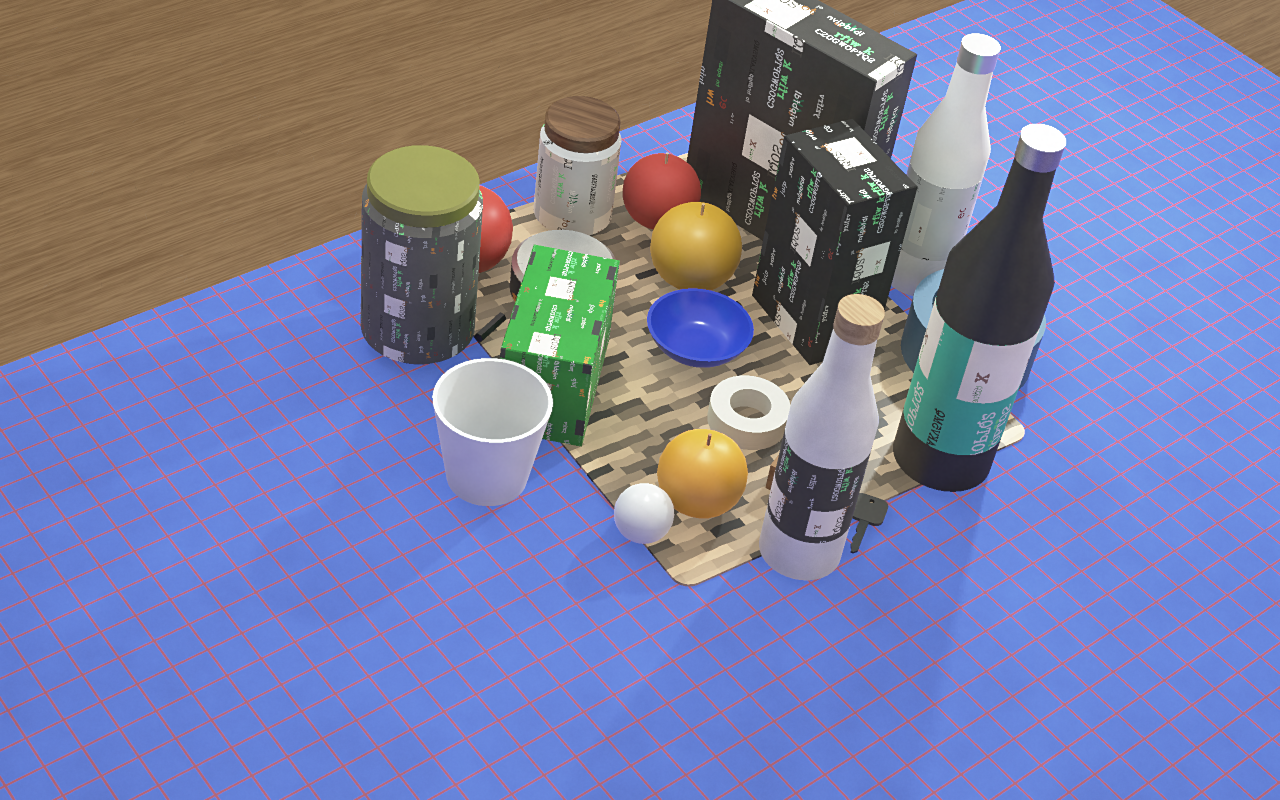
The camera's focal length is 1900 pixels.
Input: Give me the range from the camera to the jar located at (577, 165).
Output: 1.53 metres
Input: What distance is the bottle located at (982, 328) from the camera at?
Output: 1.31 metres
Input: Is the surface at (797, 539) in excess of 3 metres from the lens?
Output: No
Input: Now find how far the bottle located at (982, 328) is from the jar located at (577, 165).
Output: 0.39 metres
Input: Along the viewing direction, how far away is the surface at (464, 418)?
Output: 1.38 metres
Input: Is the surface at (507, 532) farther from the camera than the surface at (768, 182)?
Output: No
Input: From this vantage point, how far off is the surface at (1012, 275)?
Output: 1.29 metres
